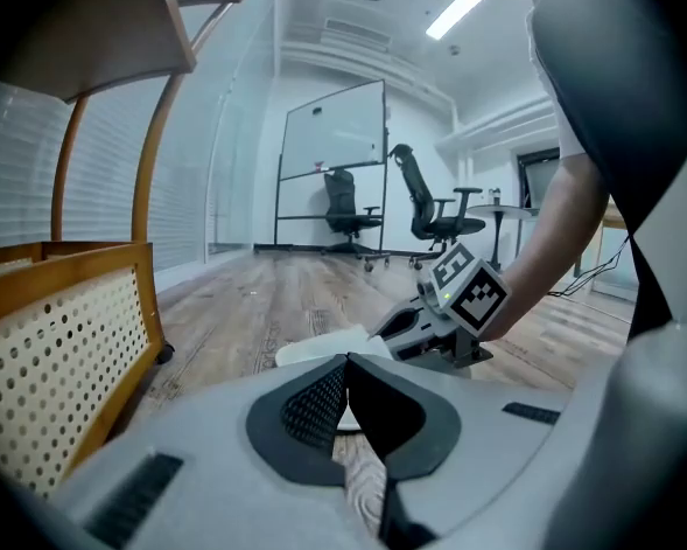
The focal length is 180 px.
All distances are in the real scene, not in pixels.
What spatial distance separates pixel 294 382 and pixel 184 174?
928 mm

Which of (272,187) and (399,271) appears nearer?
(399,271)

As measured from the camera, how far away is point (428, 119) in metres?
2.239

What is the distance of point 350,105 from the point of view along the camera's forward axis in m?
1.258

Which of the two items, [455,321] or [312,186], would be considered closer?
[455,321]

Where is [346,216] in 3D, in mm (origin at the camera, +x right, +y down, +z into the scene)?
(33, -527, 1533)

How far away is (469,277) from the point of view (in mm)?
152

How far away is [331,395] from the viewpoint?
0.087 metres

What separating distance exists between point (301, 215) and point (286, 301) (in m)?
1.837

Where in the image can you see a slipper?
(317, 347)

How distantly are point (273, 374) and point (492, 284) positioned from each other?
0.675 feet

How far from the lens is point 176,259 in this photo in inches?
22.36

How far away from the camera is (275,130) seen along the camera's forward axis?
69.40 inches

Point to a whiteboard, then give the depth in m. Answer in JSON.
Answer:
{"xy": [335, 131], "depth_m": 1.373}

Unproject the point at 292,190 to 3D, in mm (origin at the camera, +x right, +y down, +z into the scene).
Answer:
(-641, -1054, 2013)

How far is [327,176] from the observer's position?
1.888 m

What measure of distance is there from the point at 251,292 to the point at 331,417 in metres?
0.561

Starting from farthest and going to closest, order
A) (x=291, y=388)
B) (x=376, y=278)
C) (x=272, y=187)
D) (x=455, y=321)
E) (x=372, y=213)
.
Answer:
(x=372, y=213)
(x=272, y=187)
(x=376, y=278)
(x=455, y=321)
(x=291, y=388)

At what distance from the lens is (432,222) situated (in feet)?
4.779
